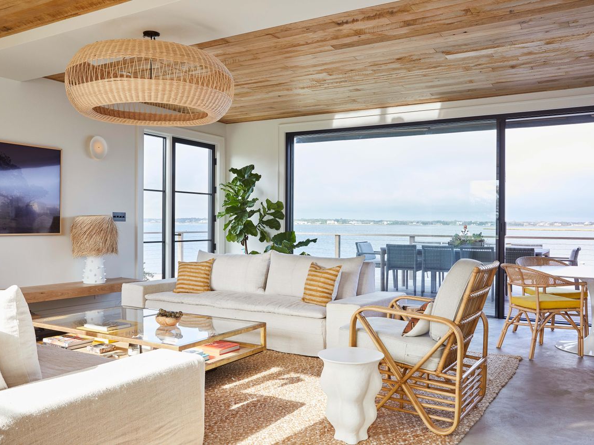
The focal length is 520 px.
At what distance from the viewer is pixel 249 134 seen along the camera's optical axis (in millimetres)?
7616

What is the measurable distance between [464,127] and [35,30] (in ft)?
15.0

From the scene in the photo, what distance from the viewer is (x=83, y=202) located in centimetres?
557

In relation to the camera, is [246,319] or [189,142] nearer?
[246,319]

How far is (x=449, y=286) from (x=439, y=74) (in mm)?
2923

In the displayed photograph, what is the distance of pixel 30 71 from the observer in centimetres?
454

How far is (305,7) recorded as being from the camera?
3.07 meters

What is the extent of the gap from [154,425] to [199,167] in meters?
5.60

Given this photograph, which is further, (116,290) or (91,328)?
(116,290)

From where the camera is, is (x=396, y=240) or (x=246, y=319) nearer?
(x=246, y=319)

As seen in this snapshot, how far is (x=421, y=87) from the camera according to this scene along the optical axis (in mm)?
5620

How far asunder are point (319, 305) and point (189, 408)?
7.21 ft

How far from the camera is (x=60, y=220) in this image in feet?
17.5

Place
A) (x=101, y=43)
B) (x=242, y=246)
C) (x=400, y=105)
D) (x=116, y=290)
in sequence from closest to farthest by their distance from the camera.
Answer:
(x=101, y=43)
(x=116, y=290)
(x=400, y=105)
(x=242, y=246)

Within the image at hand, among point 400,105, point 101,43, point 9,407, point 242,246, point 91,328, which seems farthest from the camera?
point 242,246

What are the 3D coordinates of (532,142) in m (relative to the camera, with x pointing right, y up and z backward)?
(3.77, 1.28, -8.45)

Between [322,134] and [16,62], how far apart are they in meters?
3.91

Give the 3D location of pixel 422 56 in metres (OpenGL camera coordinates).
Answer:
(1.08, 1.44, -4.54)

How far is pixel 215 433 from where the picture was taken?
2701 millimetres

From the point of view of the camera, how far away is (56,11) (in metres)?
3.43

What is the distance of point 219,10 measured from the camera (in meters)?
3.10

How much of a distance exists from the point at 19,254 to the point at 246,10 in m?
3.39

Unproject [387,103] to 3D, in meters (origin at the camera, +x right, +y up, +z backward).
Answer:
(1.09, 1.45, -6.35)
